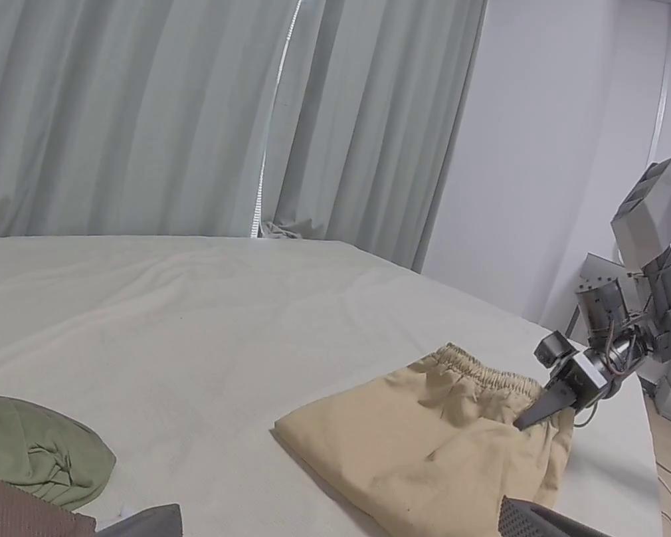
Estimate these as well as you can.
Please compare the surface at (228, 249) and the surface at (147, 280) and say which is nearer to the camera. Of the surface at (228, 249) and the surface at (147, 280), the one in front from the camera's view is the surface at (147, 280).
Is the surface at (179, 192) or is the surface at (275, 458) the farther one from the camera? Between the surface at (275, 458) and the surface at (179, 192), the one that lies farther from the camera is the surface at (179, 192).
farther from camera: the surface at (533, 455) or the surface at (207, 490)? Of the surface at (533, 455) and the surface at (207, 490), the more remote from the camera is the surface at (533, 455).
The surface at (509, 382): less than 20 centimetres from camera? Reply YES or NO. NO.
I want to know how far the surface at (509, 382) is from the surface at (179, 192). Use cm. The surface at (509, 382) and the surface at (179, 192) sit about 120.3 centimetres from each other.
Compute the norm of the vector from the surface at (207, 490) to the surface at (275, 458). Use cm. Straight-line distance, the surface at (207, 490) to the surface at (275, 458): 7.6 centimetres.
